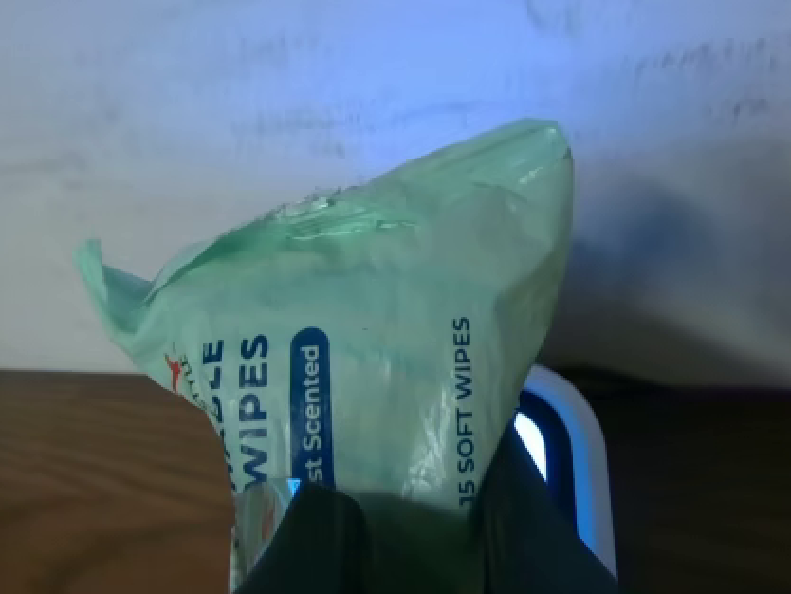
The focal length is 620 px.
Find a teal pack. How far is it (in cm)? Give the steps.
Location: (344, 325)
Endpoints: (319, 195), (415, 541)
Apparent size = √((415 − 319)² + (541 − 195)²) = 359 px
Real size ≈ 4.9 cm
Depth = focal length × real size ÷ apparent size = 620 × 4.9 ÷ 359 = 8.5 cm
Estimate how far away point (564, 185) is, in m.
0.09
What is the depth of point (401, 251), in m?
0.08
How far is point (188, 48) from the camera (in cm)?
16.8
